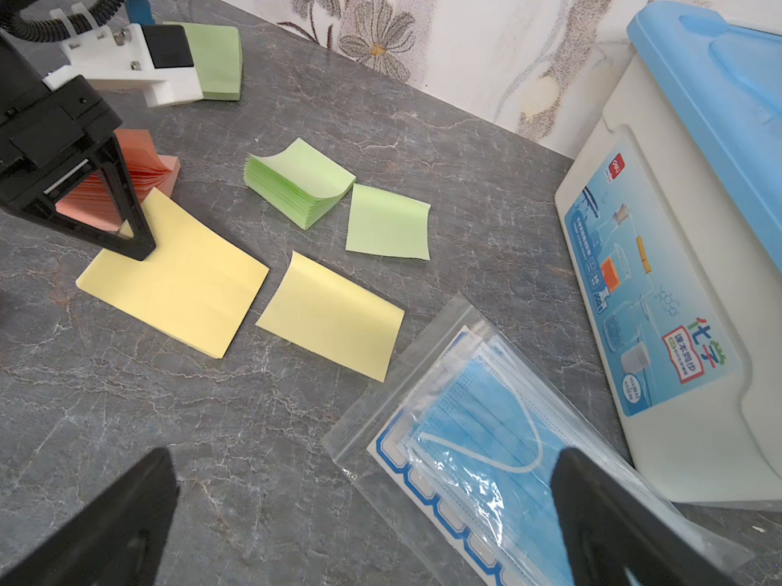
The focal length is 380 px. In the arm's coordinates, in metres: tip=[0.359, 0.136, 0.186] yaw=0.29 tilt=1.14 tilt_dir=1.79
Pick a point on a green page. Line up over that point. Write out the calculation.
Green page: pixel (388, 221)
Where the gripper would land: (321, 534)
Offset right in the image: about 0.049 m
Offset up in the image: about 0.238 m
Image right, in the arm's axes = (cos(yaw), sin(yaw)) = (cos(0.29), sin(0.29)) = (0.958, 0.286)
Image up, in the arm's axes = (-sin(yaw), cos(yaw)) = (-0.286, 0.958)
Move = offset right * image right + offset up * image up = 0.049 * (0.958, 0.286) + 0.238 * (-0.286, 0.958) = (-0.021, 0.242) m
Goal = tip + move = (0.359, 0.136) + (-0.021, 0.242) = (0.338, 0.378) m
Length of the move = sqrt((-0.021)^2 + 0.242^2) = 0.243 m
Lined up already (within 0.02 m)? 0.243 >= 0.02, so no
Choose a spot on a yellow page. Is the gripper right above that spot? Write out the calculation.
Yellow page: pixel (175, 281)
Where the gripper would land: (321, 534)
Offset right in the image: about -0.122 m
Offset up in the image: about 0.146 m
Image right, in the arm's axes = (cos(yaw), sin(yaw)) = (cos(0.29), sin(0.29)) = (0.958, 0.286)
Image up, in the arm's axes = (-sin(yaw), cos(yaw)) = (-0.286, 0.958)
Move = offset right * image right + offset up * image up = -0.122 * (0.958, 0.286) + 0.146 * (-0.286, 0.958) = (-0.159, 0.105) m
Goal = tip + move = (0.359, 0.136) + (-0.159, 0.105) = (0.200, 0.241) m
Length of the move = sqrt((-0.159)^2 + 0.105^2) = 0.191 m
Lined up (within 0.02 m)? 0.191 >= 0.02, so no
